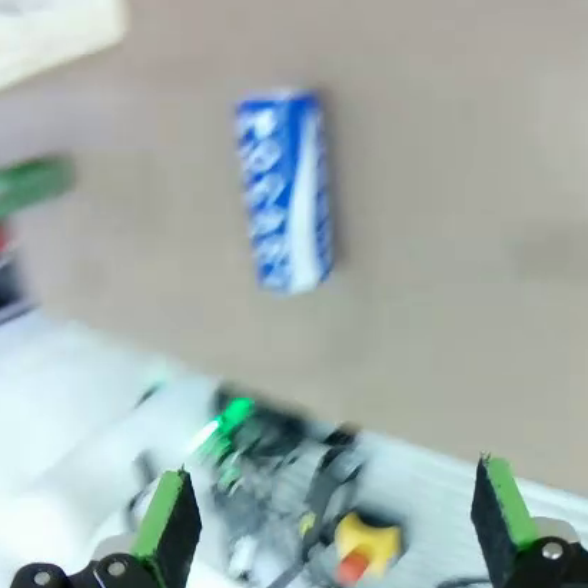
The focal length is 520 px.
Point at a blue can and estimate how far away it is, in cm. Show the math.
Position in the image: (285, 193)
Endpoints: (277, 90), (298, 294)
Size in pixels = √((298 - 277)² + (294 - 90)²) = 205 px
True size ≈ 14.2 cm
Distance = focal length · true size / size in pixels = 520 · 14.2 / 205 = 36.0 cm
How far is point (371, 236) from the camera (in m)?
0.37
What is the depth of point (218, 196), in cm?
44.2
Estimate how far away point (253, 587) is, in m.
0.89
